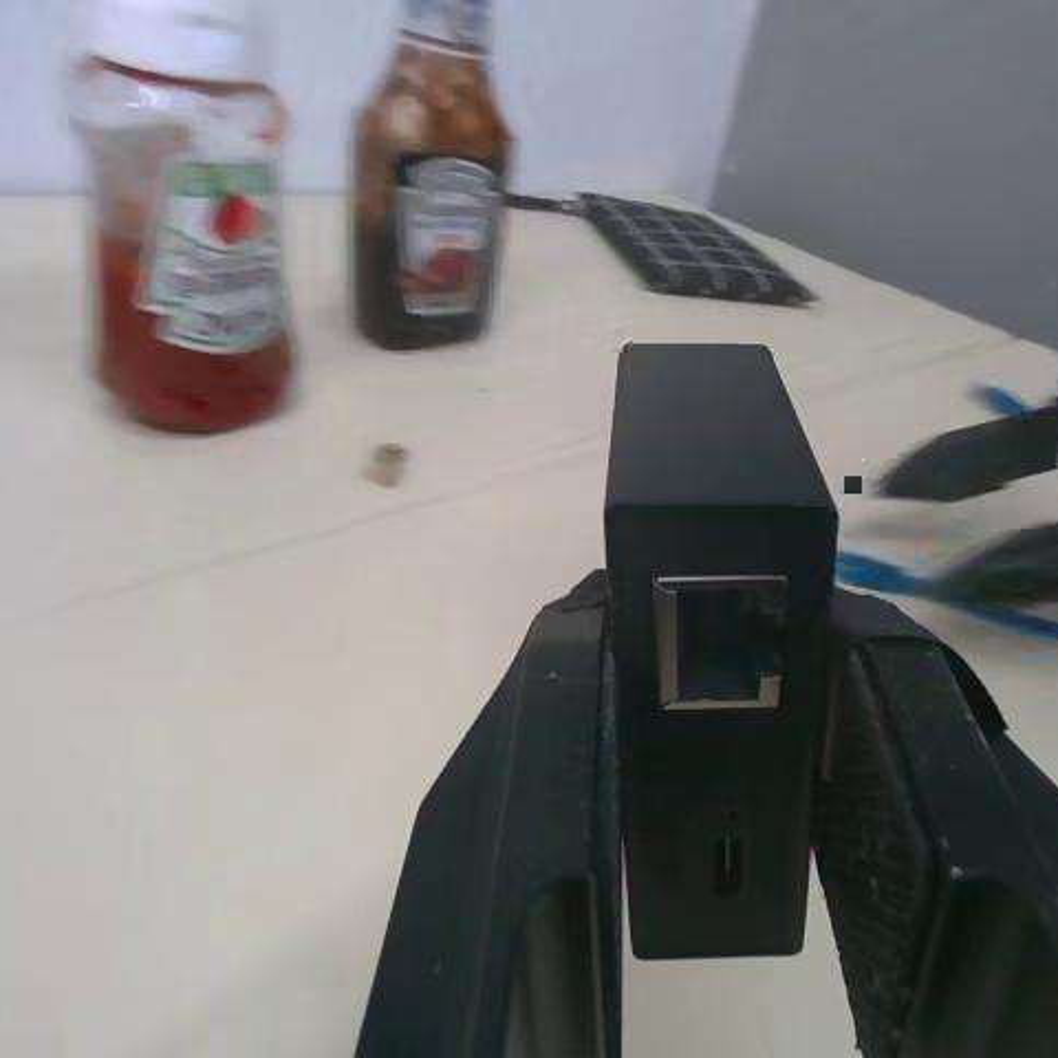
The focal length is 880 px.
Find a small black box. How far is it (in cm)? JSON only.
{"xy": [717, 512], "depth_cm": 7.4}
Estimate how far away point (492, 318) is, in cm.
50.2
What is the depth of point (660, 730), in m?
0.080
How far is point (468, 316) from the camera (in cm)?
45.5
